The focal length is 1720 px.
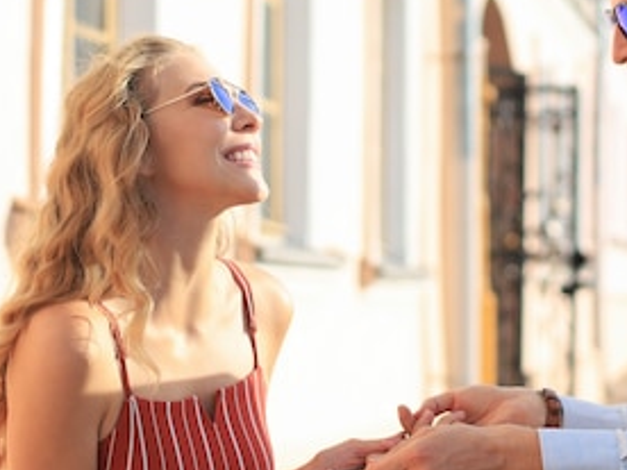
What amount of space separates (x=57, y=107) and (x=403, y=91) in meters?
4.98

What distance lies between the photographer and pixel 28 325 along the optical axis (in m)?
2.63

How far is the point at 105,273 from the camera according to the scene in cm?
270

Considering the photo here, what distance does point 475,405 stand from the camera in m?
2.96

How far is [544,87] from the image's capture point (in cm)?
1406

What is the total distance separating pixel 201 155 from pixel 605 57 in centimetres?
1812

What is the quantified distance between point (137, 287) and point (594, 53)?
17.6 metres

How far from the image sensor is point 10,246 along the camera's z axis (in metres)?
5.36

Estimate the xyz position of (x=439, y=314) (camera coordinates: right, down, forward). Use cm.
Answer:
(84, 53, 1145)

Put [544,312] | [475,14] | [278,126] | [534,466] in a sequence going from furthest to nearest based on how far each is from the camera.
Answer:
[544,312] → [475,14] → [278,126] → [534,466]

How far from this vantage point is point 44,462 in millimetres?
2533

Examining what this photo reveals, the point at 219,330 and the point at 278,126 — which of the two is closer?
the point at 219,330

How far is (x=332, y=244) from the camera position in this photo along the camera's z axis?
29.1 ft

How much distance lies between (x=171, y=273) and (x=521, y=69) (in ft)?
41.1

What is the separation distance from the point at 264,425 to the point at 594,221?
16.1 meters

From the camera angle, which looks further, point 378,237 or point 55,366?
point 378,237

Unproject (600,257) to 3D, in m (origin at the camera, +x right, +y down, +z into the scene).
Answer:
(3.17, 0.25, 18.88)

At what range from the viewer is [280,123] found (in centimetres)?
844

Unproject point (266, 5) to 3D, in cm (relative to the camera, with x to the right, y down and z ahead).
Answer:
(-22, -111, 841)

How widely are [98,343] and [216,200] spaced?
377 mm

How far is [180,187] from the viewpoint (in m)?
2.86

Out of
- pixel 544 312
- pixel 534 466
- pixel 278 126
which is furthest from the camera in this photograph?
pixel 544 312

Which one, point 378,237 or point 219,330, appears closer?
point 219,330
